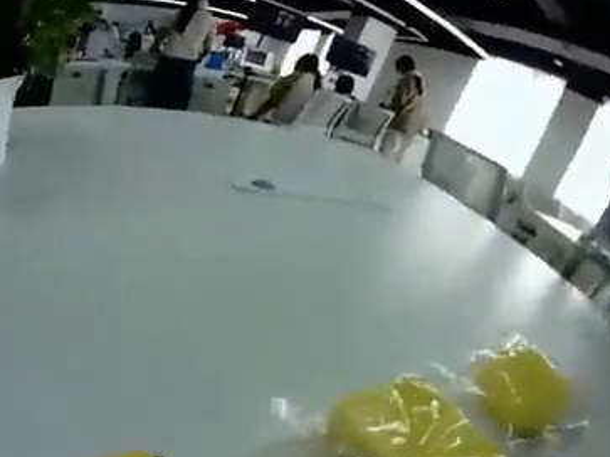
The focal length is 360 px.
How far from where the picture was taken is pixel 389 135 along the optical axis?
10.955ft

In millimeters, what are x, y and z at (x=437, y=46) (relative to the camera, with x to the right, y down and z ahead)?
(2008, -3097, 5018)

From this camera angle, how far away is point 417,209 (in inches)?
27.98

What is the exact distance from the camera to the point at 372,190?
0.706m

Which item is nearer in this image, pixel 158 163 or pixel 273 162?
pixel 158 163

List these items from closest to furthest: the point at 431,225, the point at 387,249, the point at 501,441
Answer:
the point at 501,441
the point at 387,249
the point at 431,225

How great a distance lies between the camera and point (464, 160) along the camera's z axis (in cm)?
143.3

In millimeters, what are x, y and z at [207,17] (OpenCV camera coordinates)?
(-763, -1590, 2246)

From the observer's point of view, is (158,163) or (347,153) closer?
(158,163)

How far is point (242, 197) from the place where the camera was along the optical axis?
459 mm

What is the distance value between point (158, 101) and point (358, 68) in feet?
6.471

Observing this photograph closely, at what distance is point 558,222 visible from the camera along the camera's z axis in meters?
2.084

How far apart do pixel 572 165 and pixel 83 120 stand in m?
4.540

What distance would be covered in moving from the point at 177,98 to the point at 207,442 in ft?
8.697

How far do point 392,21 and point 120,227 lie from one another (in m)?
5.866

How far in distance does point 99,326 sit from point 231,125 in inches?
29.60

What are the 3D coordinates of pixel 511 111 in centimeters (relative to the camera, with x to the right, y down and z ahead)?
(266.3, -170.1, 403.3)

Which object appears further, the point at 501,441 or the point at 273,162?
the point at 273,162

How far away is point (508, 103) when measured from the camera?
160.12 inches

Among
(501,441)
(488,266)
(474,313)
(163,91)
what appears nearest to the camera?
(501,441)

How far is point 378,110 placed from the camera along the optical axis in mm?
2951

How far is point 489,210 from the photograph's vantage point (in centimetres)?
146.0

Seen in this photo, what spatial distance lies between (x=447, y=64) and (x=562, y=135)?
7.151 ft
